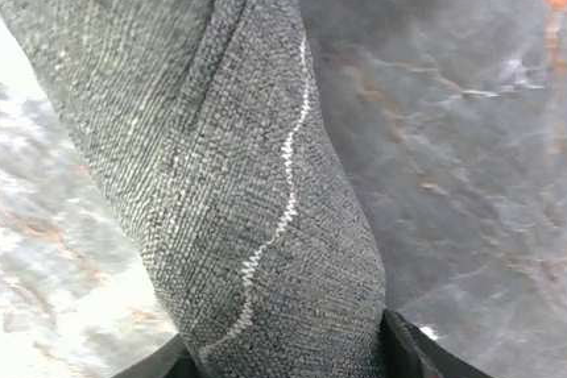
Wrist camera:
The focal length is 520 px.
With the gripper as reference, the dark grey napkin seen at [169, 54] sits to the left.
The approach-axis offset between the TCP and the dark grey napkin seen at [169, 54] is 1.0 centimeters.
